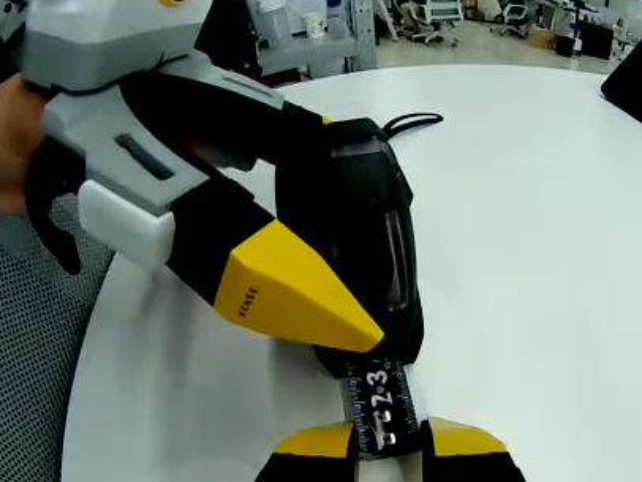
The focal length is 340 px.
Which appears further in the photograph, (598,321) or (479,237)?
(479,237)

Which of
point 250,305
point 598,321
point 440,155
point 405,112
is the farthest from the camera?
point 405,112

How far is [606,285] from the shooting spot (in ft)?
0.43

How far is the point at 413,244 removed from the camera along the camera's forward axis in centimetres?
10.9

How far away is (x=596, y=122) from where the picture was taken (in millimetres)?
261

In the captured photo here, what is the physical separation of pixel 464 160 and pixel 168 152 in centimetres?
21.0

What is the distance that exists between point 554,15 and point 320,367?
15.313 ft

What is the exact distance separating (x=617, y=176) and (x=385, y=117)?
222mm

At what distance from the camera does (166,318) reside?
0.593 ft

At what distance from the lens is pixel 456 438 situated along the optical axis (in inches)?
3.15

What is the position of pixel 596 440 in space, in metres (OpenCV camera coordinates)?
(0.109, 0.081, 0.083)

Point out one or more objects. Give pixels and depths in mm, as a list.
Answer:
- blade (378, 406): 105 mm

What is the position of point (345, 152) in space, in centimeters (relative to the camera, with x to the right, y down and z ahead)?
(0.7, -2.9, 10.8)

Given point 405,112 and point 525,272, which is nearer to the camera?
point 525,272

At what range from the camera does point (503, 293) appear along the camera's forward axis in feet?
0.48

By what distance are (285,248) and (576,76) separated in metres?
0.56

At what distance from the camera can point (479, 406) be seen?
0.11 m

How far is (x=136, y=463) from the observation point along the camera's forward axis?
119 mm
